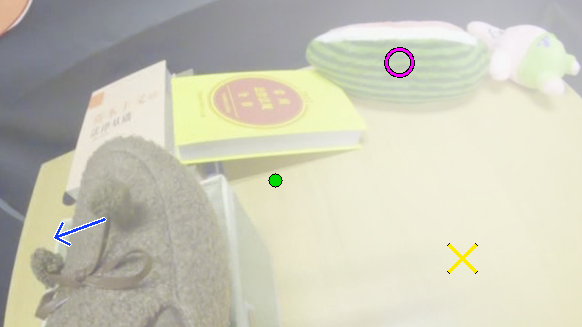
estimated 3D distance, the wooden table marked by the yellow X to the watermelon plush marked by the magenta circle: 12.2in
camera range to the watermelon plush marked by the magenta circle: 18.8in
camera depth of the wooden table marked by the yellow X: 14.6in
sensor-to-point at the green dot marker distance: 20.2in
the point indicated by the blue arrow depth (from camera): 19.8in
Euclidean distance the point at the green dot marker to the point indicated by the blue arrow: 16.2in
